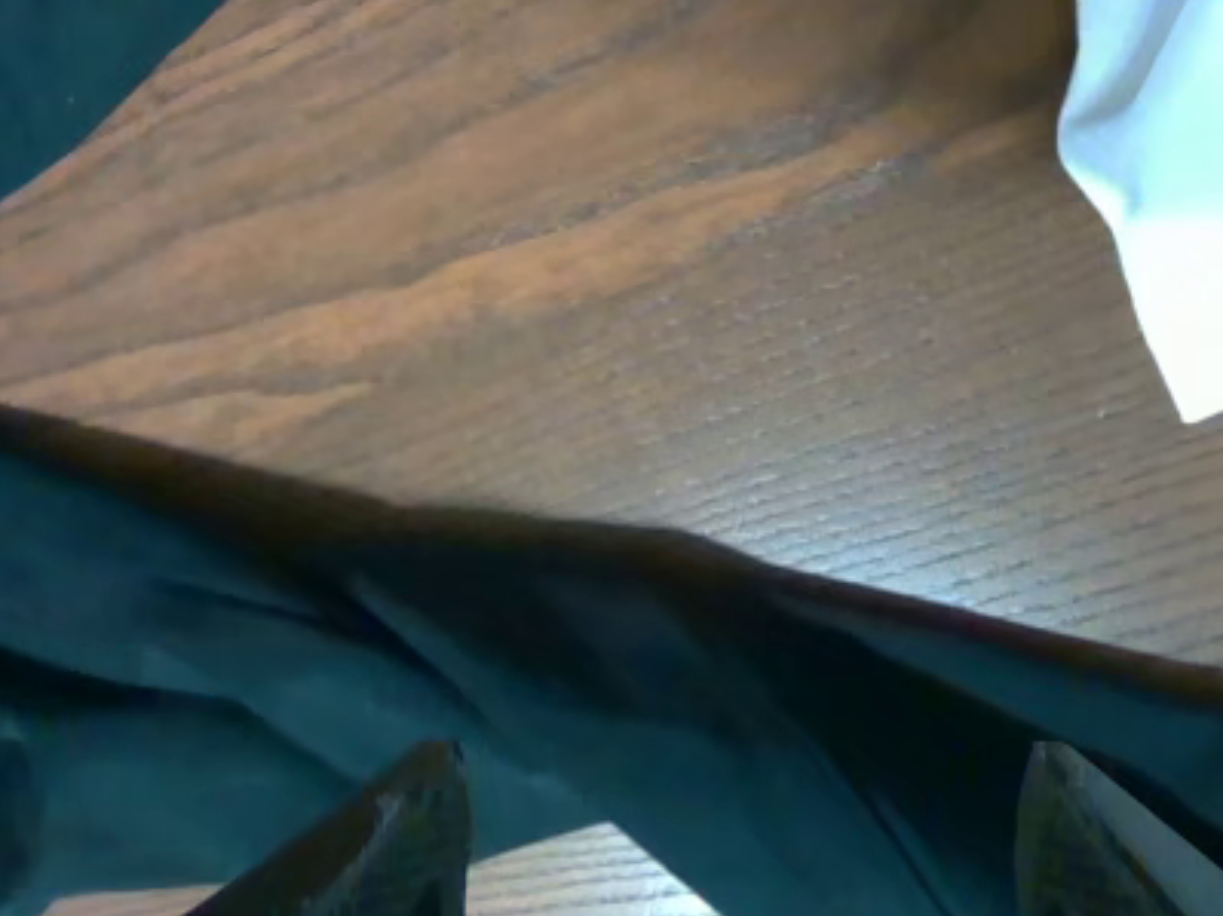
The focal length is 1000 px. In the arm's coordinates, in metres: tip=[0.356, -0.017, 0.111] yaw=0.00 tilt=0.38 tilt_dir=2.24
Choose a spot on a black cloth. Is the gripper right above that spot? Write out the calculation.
Black cloth: pixel (96, 687)
Where the gripper would land: (884, 545)
Gap right in the picture ≈ -0.212 m
Gap up in the picture ≈ -0.052 m
Picture right, in the arm's axes = (cos(yaw), sin(yaw)) = (cos(0.00), sin(0.00)) = (1.000, 0.000)
Picture up, in the arm's axes = (-sin(yaw), cos(yaw)) = (0.000, 1.000)
Move = gap right · picture right + gap up · picture up = -0.212 · (1.000, 0.000) + (-0.052) · (0.000, 1.000) = (-0.212, -0.052) m
New position = tip + move = (0.356, -0.017) + (-0.212, -0.052) = (0.144, -0.069) m
Length of the move = √((-0.212)² + (-0.052)²) = 0.218 m
Lined up (within 0.02 m)? 0.218 ≥ 0.02, so no
